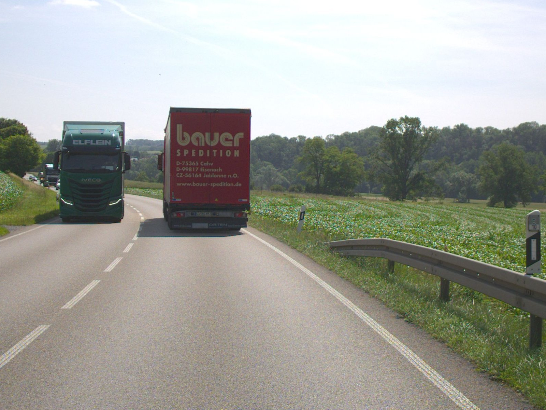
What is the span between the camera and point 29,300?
15218 mm

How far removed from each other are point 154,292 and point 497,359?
7689 mm

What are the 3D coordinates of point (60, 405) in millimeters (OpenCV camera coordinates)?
(-1456, 1361, 8002)

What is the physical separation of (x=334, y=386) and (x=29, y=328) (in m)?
4.58

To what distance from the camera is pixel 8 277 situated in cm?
1878

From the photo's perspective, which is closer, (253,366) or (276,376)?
(276,376)

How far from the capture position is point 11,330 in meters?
12.1

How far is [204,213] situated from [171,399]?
2753 cm

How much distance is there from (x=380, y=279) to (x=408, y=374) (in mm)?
7625

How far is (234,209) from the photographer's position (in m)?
36.1

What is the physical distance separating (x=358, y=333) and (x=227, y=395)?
12.4 feet

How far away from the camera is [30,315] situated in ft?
44.4

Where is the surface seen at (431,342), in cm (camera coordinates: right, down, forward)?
(154, 133, 1139)

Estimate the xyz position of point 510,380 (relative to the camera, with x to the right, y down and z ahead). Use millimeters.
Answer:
(1811, 1327, 8931)

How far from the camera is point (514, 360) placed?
9.31 metres

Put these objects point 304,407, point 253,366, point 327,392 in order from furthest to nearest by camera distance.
point 253,366 > point 327,392 > point 304,407

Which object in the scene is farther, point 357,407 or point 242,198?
point 242,198

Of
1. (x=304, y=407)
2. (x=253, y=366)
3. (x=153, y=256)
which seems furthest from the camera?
(x=153, y=256)

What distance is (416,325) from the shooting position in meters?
12.7

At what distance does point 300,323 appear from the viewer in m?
12.9

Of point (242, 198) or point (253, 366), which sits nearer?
point (253, 366)

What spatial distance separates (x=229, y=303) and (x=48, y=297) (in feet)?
8.34

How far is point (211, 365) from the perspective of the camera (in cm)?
980
